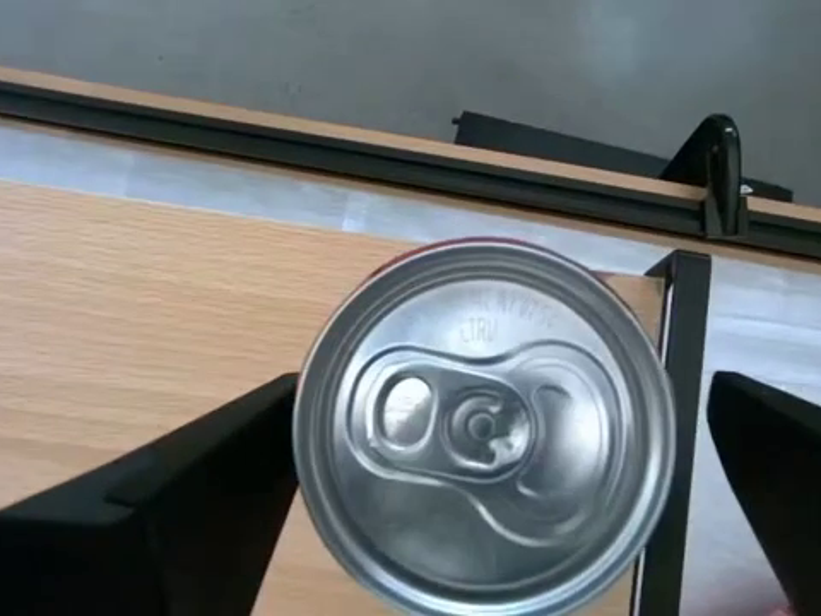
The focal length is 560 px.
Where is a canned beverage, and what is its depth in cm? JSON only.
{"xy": [486, 408], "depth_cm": 9.2}
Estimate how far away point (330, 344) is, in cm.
9.1
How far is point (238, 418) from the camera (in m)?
0.080
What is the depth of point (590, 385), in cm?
9.2
